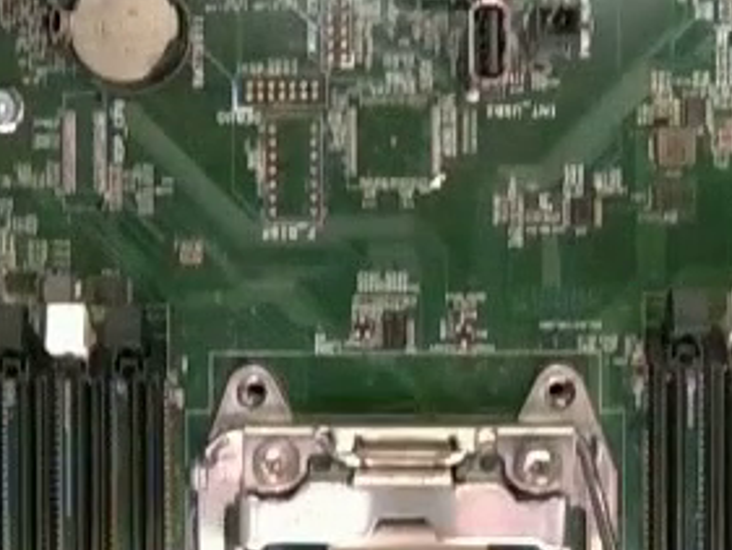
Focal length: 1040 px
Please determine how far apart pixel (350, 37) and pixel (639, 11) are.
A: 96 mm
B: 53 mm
B

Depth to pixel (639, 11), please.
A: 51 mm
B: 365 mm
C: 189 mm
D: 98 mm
C

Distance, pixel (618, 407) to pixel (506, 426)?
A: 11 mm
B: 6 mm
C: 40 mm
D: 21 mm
D

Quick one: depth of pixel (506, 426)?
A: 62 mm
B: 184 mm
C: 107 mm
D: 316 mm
B

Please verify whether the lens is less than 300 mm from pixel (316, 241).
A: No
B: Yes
B

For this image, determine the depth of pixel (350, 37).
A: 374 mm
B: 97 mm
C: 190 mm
C

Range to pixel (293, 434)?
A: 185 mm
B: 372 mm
A

